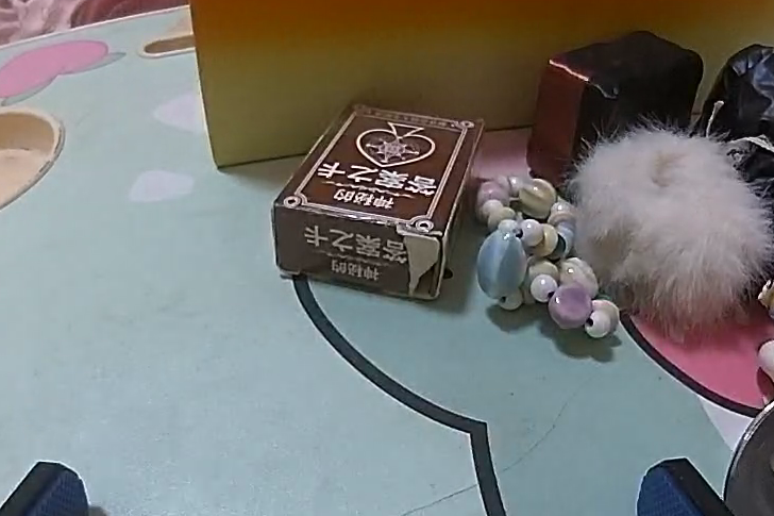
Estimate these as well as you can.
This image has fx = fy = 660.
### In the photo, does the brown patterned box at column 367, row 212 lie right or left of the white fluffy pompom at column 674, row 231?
left

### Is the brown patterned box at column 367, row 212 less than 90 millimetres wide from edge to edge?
Yes.

